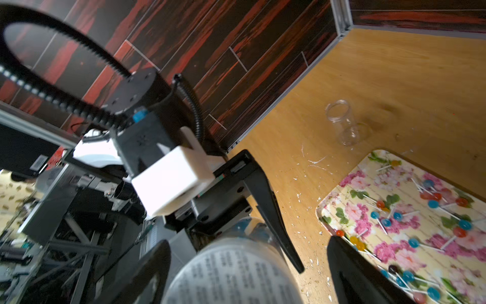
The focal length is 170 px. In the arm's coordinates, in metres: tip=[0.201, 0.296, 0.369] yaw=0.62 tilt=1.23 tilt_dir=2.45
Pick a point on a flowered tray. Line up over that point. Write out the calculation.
Flowered tray: pixel (340, 209)
Where the gripper would land: (356, 284)
Offset right in the picture ≈ 0.014 m, after correcting for the viewing angle (in raw pixels, the point is left of the landing spot)
Offset up in the picture ≈ 0.131 m
Picture right, in the arm's axes = (cos(yaw), sin(yaw)) = (cos(0.62), sin(0.62)) = (0.814, 0.581)
Picture up, in the arm's axes = (-sin(yaw), cos(yaw)) = (-0.581, 0.814)
Move = offset right * picture right + offset up * picture up = 0.014 * (0.814, 0.581) + 0.131 * (-0.581, 0.814) = (-0.065, 0.115) m
New position = tip + move = (0.201, 0.296) + (-0.065, 0.115) = (0.136, 0.411) m
Length of the move = sqrt((-0.065)^2 + 0.115^2) = 0.132 m
Lined up already (within 0.02 m)? 0.132 >= 0.02, so no
